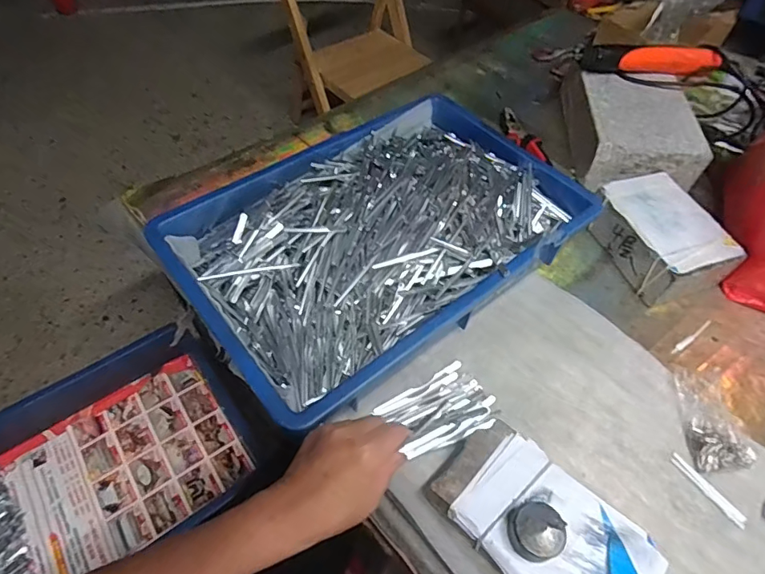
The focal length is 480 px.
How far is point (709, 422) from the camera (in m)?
0.44
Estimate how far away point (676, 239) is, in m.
0.55
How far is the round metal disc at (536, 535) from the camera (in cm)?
36.2
